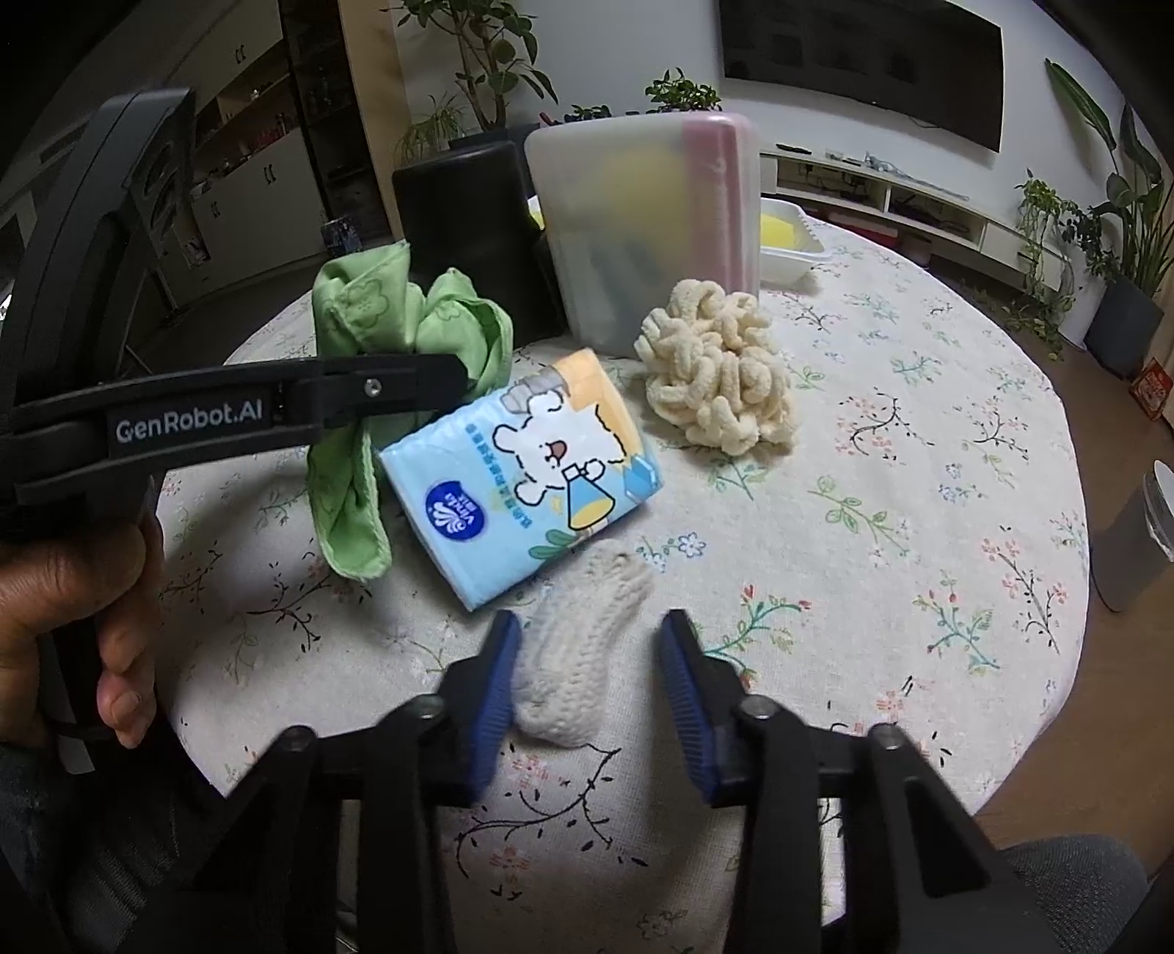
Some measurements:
Operator: In terms of distance from the camera, is the cream loopy yarn scrubber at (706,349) closer or farther than the green cloth at (368,310)?
Robot: farther
Operator: Someone wants to drag the blue tissue pack to the cream loopy yarn scrubber. Do they drag it right or left in the picture?
Robot: right
Operator: To be placed on the floral cloth at (902,568), does the cream loopy yarn scrubber have to go down or up in the frame?
Robot: down
